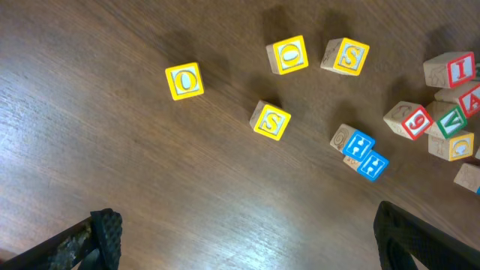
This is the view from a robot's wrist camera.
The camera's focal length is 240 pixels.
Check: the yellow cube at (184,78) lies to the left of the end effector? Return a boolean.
true

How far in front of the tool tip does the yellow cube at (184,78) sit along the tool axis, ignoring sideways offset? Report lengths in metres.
0.158 metres

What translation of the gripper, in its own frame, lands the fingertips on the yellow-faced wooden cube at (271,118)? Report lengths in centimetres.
right by 3.2 centimetres; down by 2.3 centimetres; forward by 16.1 centimetres

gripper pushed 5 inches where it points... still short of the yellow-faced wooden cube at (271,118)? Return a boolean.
true

